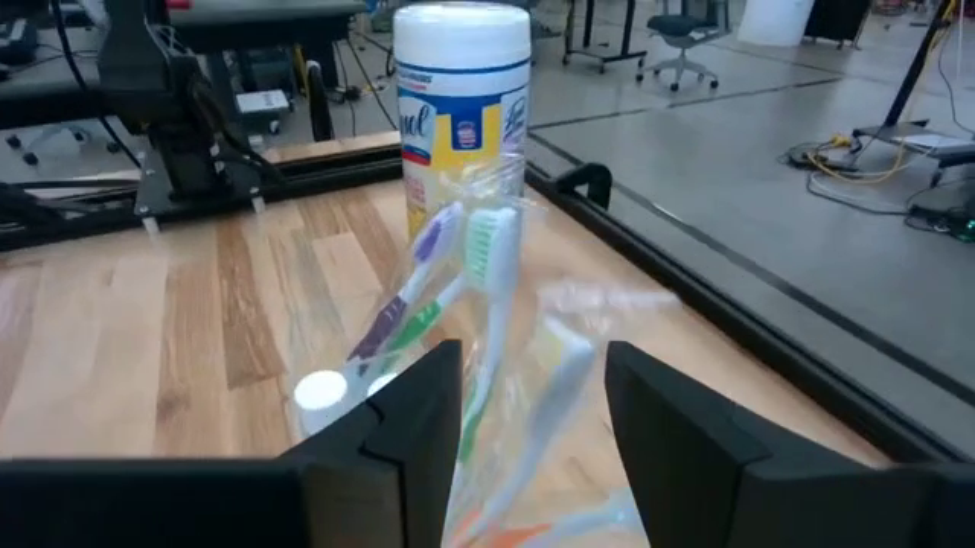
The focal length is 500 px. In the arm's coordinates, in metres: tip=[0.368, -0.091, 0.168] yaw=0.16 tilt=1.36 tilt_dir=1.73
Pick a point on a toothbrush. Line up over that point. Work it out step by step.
Toothbrush: pixel (437, 236)
Going straight down, the gripper lands: below the picture
Gap right in the picture: about -0.031 m
Gap up in the picture: about 0.096 m
Picture right, in the arm's axes = (cos(yaw), sin(yaw)) = (cos(0.16), sin(0.16)) = (0.987, 0.159)
Picture up, in the arm's axes = (-sin(yaw), cos(yaw)) = (-0.159, 0.987)
Move = gap right * picture right + gap up * picture up = -0.031 * (0.987, 0.159) + 0.096 * (-0.159, 0.987) = (-0.046, 0.090) m
Target = tip + move = (0.368, -0.091) + (-0.046, 0.090) = (0.322, -0.001) m
Length of the move = sqrt((-0.046)^2 + 0.090^2) = 0.101 m
Lined up already (within 0.02 m)? 0.101 >= 0.02, so no
